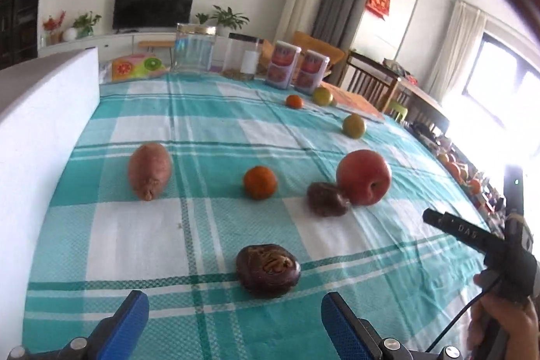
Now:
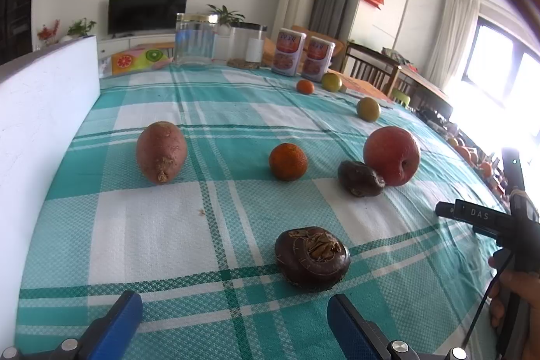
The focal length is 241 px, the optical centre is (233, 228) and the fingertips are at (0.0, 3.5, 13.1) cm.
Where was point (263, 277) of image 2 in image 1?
[225, 283]
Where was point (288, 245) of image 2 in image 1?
[245, 259]
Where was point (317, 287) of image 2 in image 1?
[269, 295]
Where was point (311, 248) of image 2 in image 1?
[264, 263]
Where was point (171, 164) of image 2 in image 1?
[156, 184]
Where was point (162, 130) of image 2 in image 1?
[151, 153]
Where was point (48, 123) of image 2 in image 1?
[52, 138]
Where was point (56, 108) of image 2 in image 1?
[59, 123]
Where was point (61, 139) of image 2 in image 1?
[63, 149]
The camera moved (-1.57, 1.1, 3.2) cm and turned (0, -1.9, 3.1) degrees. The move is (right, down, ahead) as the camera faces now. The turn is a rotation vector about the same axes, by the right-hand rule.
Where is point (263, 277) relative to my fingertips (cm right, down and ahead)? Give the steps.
Same point in image 1: (225, 283)
Lens distortion: small
Without the rotation = (225, 283) rotated by (0, 1.9, -3.1) degrees = (236, 283)
Shift in x = 236 - 263 = -27 px
Pixels from centre = 236 - 233 = 3 px
Depth = (focal length · move right - pixels from centre · move ahead) / shift = (241 · (-1.57) - 3 · 3.2) / (-27) = (-378.37 - 9.6) / (-27) = -387.97 / (-27) = 14.4 cm
Right of the camera = (x - centre x) · depth / focal length = (263 - 233) · 14.4 / 241 = 1.8 cm
Down from the camera = (y - centre y) · depth / focal length = (277 - 228) · 14.4 / 241 = 2.9 cm
From the fingertips = (right, down, depth) - fingertips = (1.8, 2.9, 14.4) - (0.0, 3.5, 13.1) = (1.8, -0.6, 1.3) cm
Between the fingers? maybe
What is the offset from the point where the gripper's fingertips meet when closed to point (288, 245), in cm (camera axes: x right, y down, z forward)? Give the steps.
Same point in image 1: (245, 259)
Lens distortion: small
Without the rotation = (245, 259) rotated by (0, 1.9, -3.1) degrees = (255, 258)
Shift in x = 255 - 288 = -33 px
Pixels from centre = 255 - 233 = 22 px
Depth = (focal length · move right - pixels from centre · move ahead) / shift = (241 · (-1.57) - 22 · 3.2) / (-33) = (-378.37 - 70.4) / (-33) = -448.77 / (-33) = 13.6 cm
Right of the camera = (x - centre x) · depth / focal length = (288 - 233) · 13.6 / 241 = 3.1 cm
Down from the camera = (y - centre y) · depth / focal length = (245 - 228) · 13.6 / 241 = 1.0 cm
From the fingertips = (right, down, depth) - fingertips = (3.1, 1.0, 13.6) - (0.0, 3.5, 13.1) = (3.1, -2.5, 0.5) cm
Between the fingers? no
